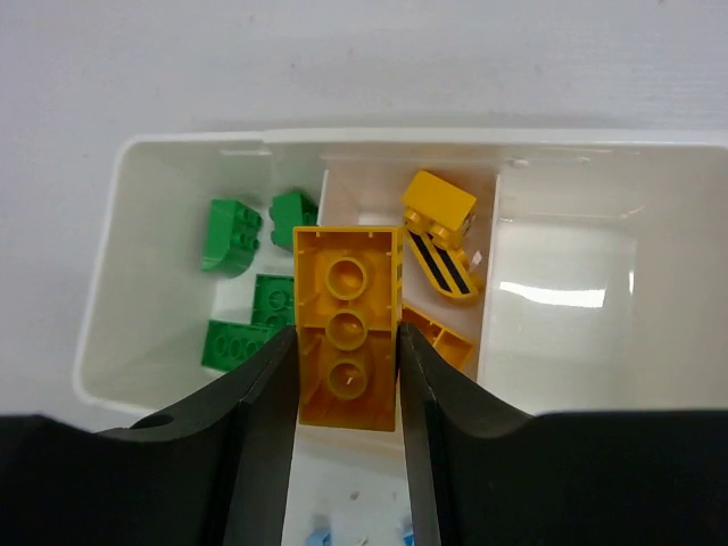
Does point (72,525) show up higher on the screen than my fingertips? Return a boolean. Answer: False
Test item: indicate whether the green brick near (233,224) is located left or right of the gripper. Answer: left
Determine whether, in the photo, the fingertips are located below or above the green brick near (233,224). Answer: Below
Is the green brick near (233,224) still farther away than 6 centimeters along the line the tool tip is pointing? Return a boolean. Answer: True
